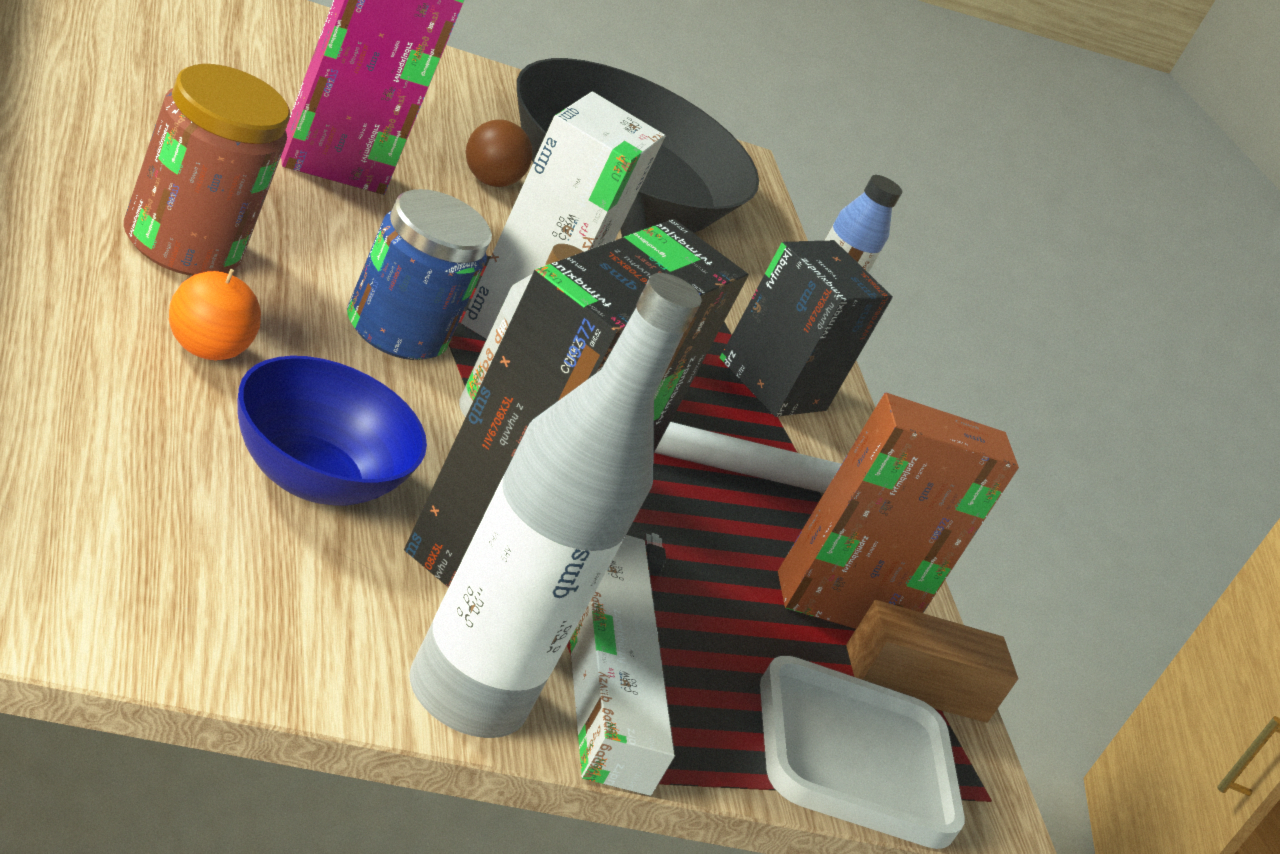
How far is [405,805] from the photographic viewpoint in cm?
212.9

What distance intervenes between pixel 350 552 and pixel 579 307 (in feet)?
0.759

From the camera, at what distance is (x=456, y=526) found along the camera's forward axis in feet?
4.192

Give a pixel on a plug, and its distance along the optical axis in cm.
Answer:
[655, 553], 139.5 cm

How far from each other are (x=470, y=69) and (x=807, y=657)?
76.9cm

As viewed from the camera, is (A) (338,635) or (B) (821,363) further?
(B) (821,363)

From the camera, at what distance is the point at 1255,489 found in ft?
11.784

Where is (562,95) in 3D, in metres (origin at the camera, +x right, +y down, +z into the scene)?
(-0.072, -0.310, 1.921)

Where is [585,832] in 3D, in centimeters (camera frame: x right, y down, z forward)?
(-5.9, 43.6, 220.8)

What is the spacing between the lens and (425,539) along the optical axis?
50.95 inches

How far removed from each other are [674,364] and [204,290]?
0.318 meters

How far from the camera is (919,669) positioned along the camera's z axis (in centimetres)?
139.0

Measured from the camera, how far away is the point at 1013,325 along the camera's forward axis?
371.5 centimetres

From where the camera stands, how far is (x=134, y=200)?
4.735 ft

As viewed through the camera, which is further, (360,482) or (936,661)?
(936,661)

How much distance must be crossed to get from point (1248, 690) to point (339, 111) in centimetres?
130.7

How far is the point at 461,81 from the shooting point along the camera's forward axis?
189.4 centimetres

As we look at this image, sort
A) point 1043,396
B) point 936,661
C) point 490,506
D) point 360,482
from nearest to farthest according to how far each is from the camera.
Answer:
point 490,506
point 360,482
point 936,661
point 1043,396

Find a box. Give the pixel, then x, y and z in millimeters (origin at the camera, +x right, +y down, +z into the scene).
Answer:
(896, 513), at (174, 59, 1391)
